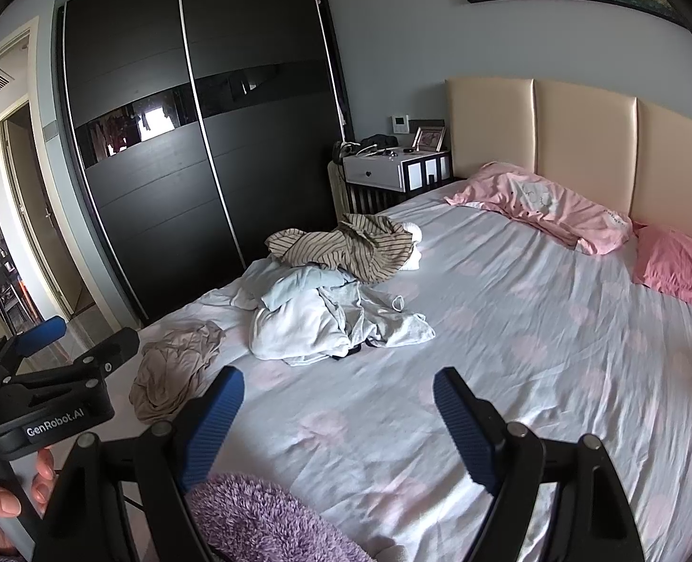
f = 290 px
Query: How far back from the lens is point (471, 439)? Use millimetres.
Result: 82 millimetres
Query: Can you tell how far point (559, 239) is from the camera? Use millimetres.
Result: 719 millimetres
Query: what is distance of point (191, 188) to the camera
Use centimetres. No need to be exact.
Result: 139 centimetres
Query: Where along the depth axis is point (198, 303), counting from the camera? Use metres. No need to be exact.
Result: 0.72 metres
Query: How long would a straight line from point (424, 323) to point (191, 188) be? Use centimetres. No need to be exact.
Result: 145 centimetres
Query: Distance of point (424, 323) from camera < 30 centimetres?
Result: no
